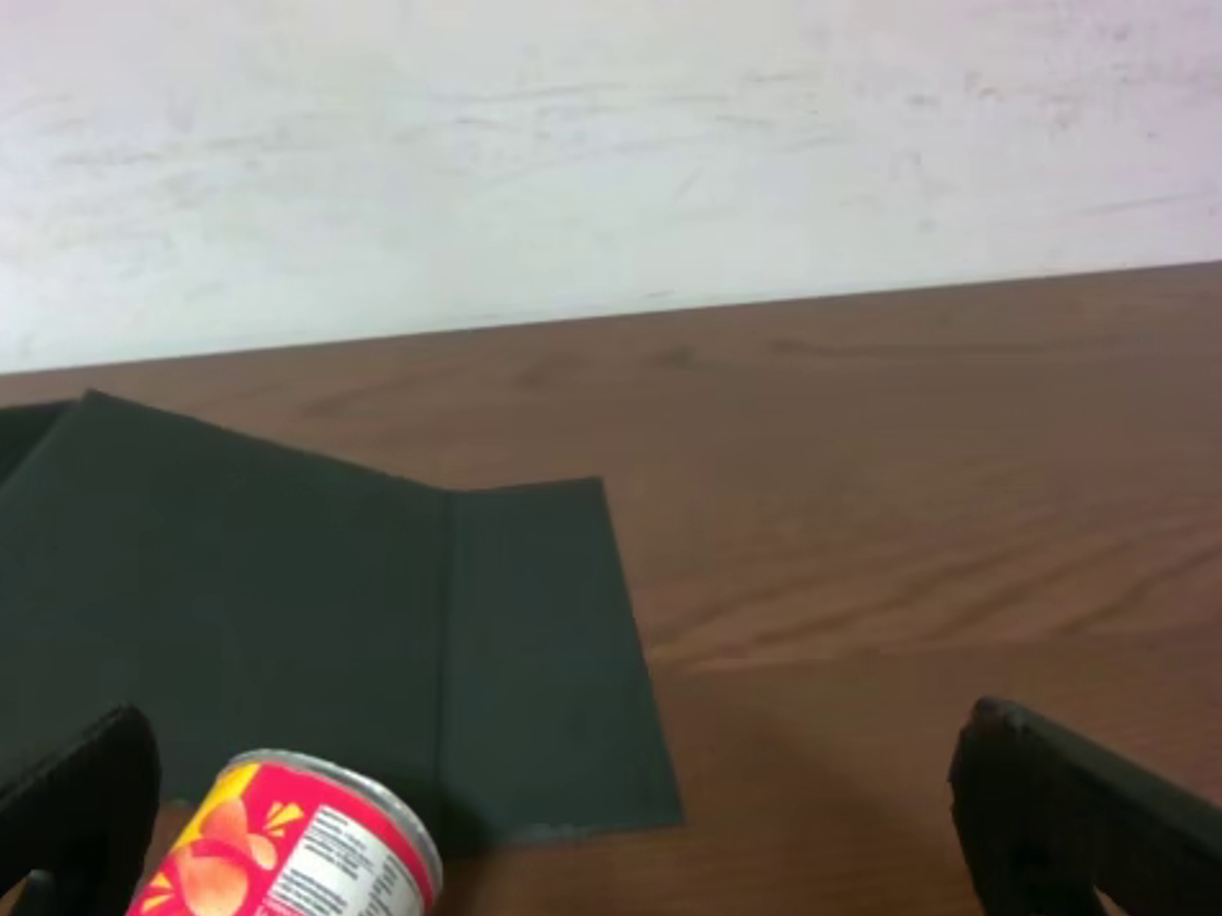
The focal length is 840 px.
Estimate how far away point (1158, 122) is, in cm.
56.5
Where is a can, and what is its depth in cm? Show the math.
Location: (302, 850)
Opposite edges: (176, 838), (430, 838)
Span in pixels = 430 − 176 = 254 px
Real span ≈ 6.2 cm
Distance from the camera = focal length × real span / span in pixels = 840 × 6.2 / 254 = 20.5 cm
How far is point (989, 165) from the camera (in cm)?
57.6
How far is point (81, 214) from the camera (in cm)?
57.0
